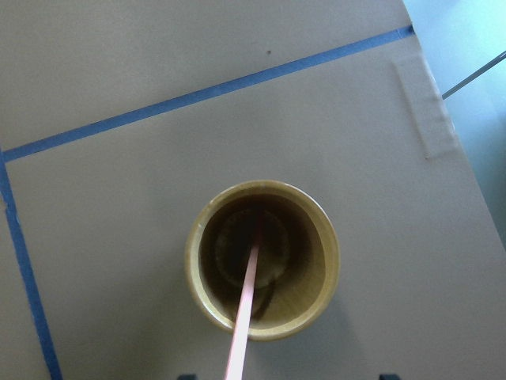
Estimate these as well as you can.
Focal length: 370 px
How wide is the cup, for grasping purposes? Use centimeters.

~8.2 cm

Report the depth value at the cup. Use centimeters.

~29.3 cm

